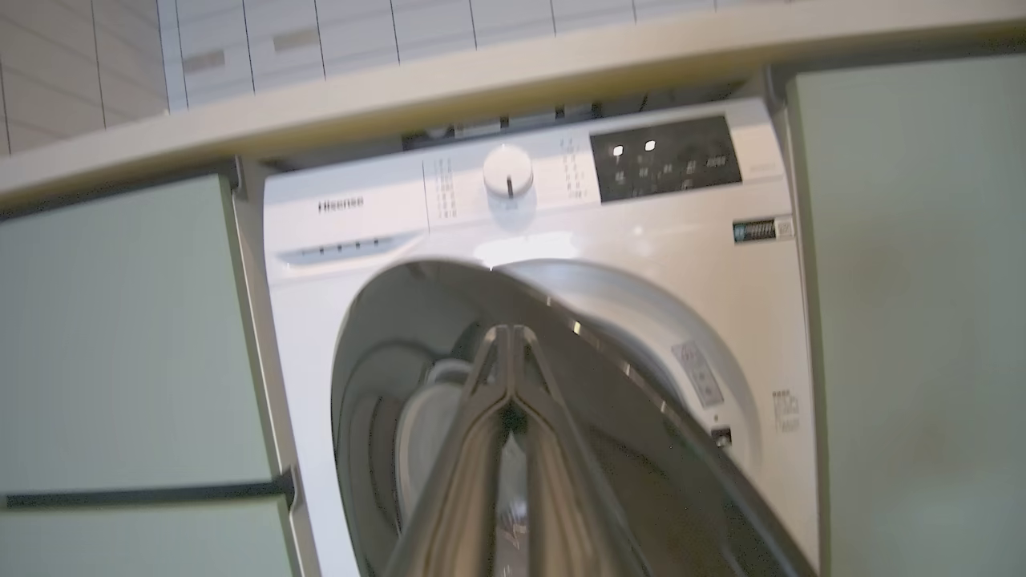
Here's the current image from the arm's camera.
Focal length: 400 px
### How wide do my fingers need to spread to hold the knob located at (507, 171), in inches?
2.1 in

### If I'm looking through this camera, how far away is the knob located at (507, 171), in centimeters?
40.7 cm

